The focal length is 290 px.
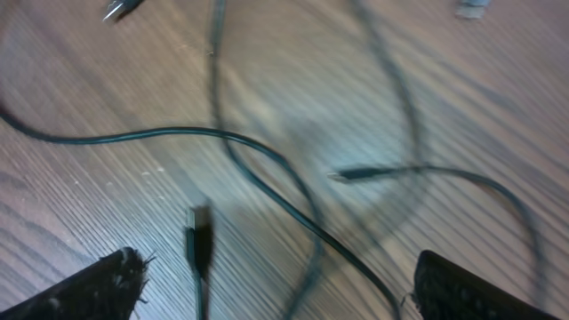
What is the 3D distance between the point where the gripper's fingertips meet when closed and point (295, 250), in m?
0.108

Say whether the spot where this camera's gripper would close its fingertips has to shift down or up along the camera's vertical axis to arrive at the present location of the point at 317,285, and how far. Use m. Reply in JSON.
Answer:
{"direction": "down", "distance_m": 0.052}

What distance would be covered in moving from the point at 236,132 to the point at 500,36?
0.635ft

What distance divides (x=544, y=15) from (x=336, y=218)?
0.649 feet

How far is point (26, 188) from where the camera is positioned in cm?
20.7

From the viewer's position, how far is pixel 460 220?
19.5cm

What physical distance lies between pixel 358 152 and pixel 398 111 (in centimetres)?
3.9

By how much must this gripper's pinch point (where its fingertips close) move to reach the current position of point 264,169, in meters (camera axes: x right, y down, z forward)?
(-0.012, -0.028, 0.105)

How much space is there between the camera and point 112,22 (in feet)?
0.677

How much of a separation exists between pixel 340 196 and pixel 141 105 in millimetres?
154

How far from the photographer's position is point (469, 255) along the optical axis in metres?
0.194

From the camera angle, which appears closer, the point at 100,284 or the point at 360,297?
the point at 100,284

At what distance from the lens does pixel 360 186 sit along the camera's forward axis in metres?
0.197

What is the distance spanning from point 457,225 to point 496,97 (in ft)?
0.300

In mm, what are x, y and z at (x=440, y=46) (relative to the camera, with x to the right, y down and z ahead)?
(109, -77, 197)

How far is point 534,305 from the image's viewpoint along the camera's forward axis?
192 millimetres

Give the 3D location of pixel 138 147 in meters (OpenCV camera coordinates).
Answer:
(-0.102, -0.008, 0.204)

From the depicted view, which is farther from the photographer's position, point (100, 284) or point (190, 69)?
point (190, 69)

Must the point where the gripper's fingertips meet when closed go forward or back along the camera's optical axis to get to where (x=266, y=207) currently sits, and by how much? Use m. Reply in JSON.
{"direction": "forward", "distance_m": 0.105}

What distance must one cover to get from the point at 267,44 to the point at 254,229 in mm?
130

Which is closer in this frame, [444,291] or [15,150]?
[444,291]

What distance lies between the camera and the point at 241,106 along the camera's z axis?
20.2cm

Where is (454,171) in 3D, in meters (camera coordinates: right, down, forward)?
(0.118, 0.008, 0.195)

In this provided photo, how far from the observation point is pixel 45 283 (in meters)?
0.205

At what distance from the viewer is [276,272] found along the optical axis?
0.199 meters
